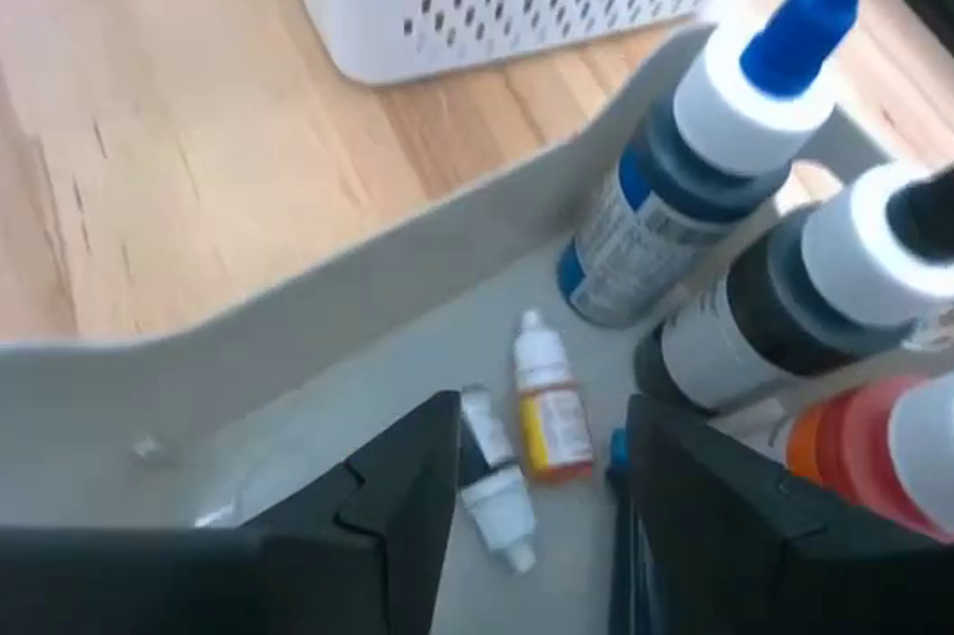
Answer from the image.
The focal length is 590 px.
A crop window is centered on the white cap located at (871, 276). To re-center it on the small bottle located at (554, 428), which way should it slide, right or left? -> left
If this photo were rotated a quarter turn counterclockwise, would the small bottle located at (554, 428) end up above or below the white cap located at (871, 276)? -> below
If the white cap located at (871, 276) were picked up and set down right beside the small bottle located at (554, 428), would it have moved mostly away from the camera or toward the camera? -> away from the camera
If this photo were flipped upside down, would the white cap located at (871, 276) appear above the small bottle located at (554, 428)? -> no
